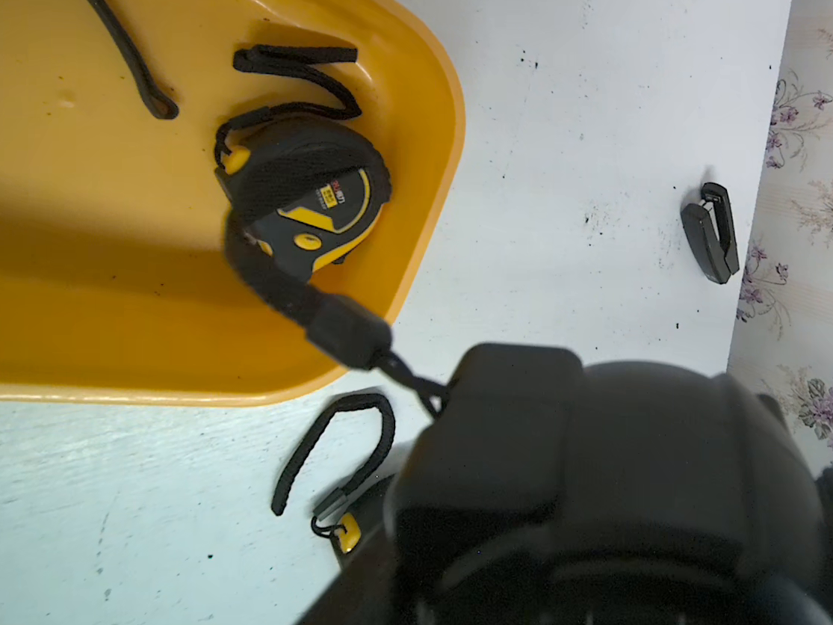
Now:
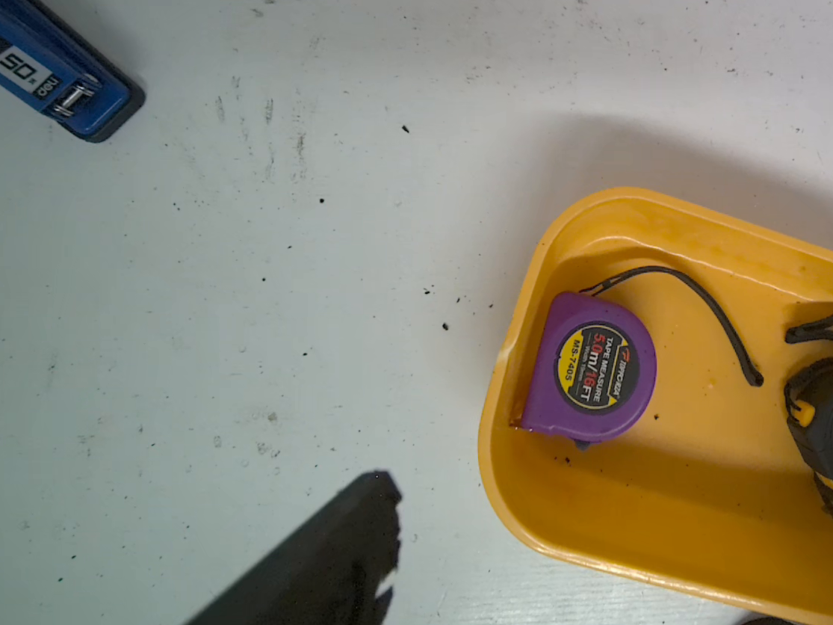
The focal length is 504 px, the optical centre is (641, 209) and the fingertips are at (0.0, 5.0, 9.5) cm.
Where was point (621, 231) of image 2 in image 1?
out of view
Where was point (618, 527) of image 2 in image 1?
out of view
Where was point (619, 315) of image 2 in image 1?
out of view
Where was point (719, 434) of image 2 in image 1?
[80, 178]
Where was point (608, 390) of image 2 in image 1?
out of view
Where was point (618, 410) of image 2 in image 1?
out of view
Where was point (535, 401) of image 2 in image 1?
out of view
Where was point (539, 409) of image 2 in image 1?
out of view
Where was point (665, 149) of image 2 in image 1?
out of view
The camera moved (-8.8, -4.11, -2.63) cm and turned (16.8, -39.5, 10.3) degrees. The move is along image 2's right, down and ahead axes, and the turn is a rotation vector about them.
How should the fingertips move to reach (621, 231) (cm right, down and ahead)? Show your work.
In image 1: out of view, so can't triangulate
Depth by eye ~ 30.6 cm
Right of the camera = (x - centre x) * depth / focal length = (621 - 641) * 30.6 / 504 = -1.2 cm
Down from the camera = (y - centre y) * depth / focal length = (231 - 209) * 30.6 / 504 = 1.3 cm
Offset = (right, down, depth) - fingertips = (-1.2, 1.3, 30.6) - (0.0, 5.0, 9.5) = (-1.2, -3.7, 21.1) cm
Is that point where the fingertips would close? no
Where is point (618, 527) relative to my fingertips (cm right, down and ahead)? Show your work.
In image 1: out of view, so can't triangulate
Depth by eye ~ 25.6 cm
Right of the camera ~ -1.2 cm
Down from the camera ~ 15.1 cm
Offset = (right, down, depth) - fingertips = (-1.2, 15.1, 25.6) - (0.0, 5.0, 9.5) = (-1.2, 10.1, 16.1) cm
Is that point where the fingertips would close? no
